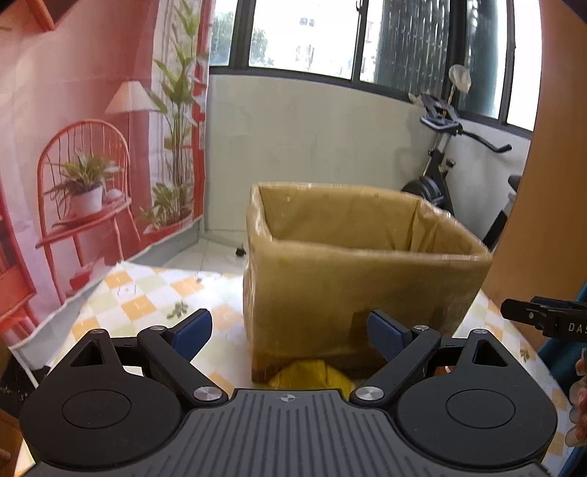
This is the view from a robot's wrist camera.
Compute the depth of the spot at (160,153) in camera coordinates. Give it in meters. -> 1.046
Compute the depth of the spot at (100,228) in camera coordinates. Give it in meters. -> 0.844
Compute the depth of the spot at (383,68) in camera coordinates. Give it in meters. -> 1.465
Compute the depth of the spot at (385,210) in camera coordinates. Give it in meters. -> 0.436
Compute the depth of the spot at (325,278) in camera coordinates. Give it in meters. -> 0.242
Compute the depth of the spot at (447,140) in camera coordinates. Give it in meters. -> 1.168
